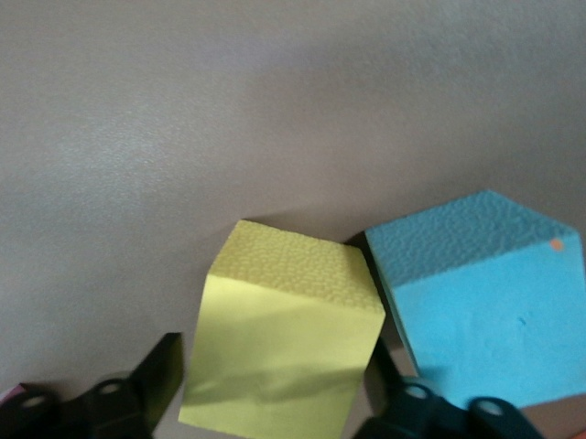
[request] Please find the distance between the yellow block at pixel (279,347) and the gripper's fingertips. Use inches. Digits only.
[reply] 2.0
